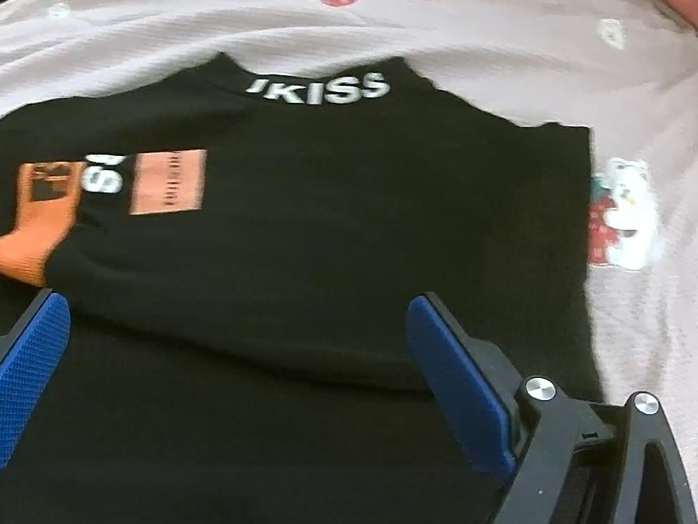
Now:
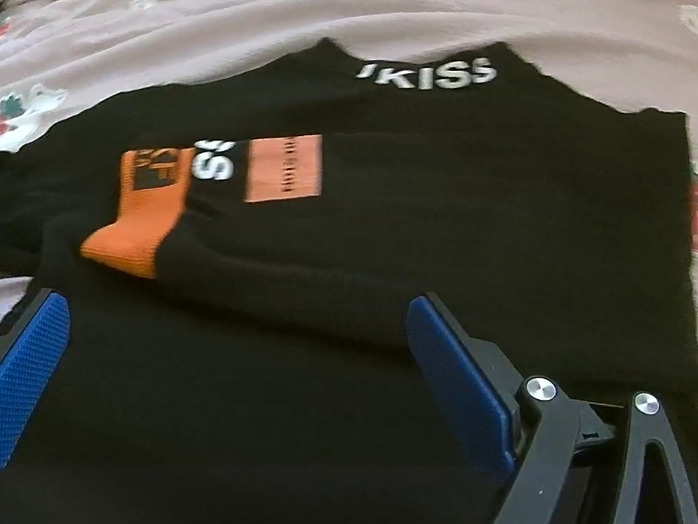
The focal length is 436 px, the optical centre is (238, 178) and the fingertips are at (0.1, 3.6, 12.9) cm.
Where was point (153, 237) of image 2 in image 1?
[43, 247]
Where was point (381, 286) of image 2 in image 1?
[248, 299]
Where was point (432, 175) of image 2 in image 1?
[310, 190]
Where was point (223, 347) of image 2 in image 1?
[101, 354]
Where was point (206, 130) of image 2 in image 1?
[97, 143]
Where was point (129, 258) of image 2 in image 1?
[21, 267]
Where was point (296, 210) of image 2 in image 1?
[175, 224]
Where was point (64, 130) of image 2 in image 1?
out of view
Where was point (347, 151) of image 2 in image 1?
[229, 166]
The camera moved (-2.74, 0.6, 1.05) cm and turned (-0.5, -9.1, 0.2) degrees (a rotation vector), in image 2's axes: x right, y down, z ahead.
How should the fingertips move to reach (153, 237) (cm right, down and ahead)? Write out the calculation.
In image 1: (43, 247)
Lens distortion: too large to triangulate
Depth by eye: about 22.6 cm
Right of the camera = (x - centre x) * depth / focal length = (153 - 238) * 22.6 / 436 = -4.4 cm
Down from the camera = (y - centre y) * depth / focal length = (237 - 178) * 22.6 / 436 = 3.1 cm
Offset = (right, down, depth) - fingertips = (-4.4, 3.1, 22.6) - (0.1, 3.6, 12.9) = (-4.5, -0.5, 9.7) cm
Is that point where the fingertips would close? no
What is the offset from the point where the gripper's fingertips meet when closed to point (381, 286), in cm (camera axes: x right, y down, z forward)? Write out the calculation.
In image 1: (248, 299)
Lens distortion: too large to triangulate
Depth by eye: about 17.8 cm
Right of the camera: about 6.2 cm
Down from the camera: about 4.7 cm
Offset = (right, down, depth) - fingertips = (6.2, 4.7, 17.8) - (0.1, 3.6, 12.9) = (6.1, 1.1, 4.9) cm
Is that point where the fingertips would close? no
